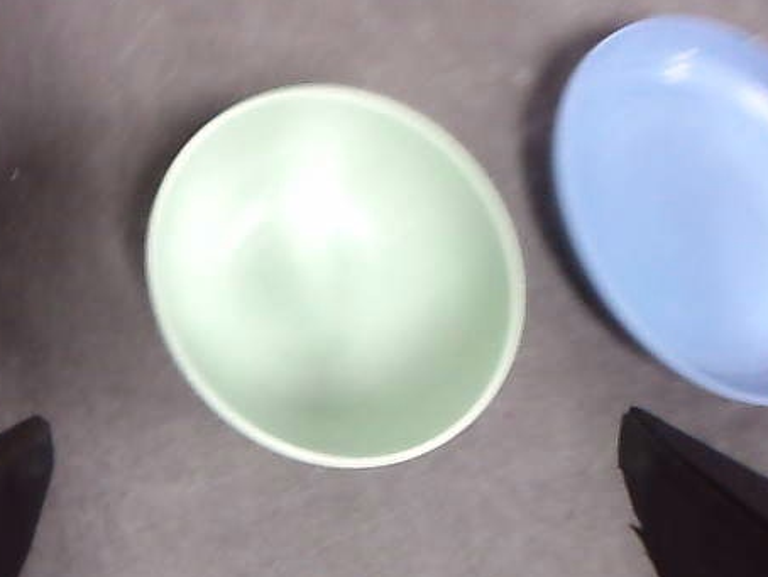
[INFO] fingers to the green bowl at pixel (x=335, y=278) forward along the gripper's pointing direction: 18.5 cm
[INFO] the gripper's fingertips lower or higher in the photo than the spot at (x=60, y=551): Higher
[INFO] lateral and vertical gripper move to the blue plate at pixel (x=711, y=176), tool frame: Right 19.3 cm; down 3.4 cm
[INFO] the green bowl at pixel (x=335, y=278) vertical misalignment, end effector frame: Down 5.0 cm
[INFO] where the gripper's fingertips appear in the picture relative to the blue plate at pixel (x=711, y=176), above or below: Below
